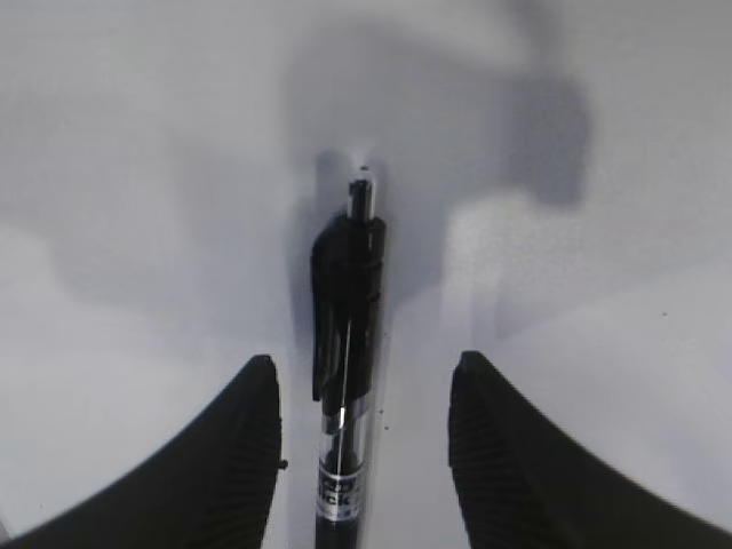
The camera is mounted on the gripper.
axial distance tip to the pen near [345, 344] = 0.7 centimeters.
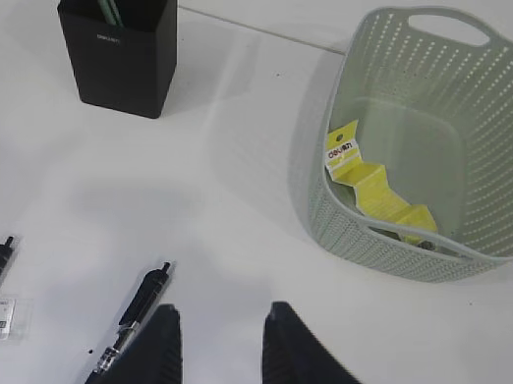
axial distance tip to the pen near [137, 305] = 19.7 centimeters.
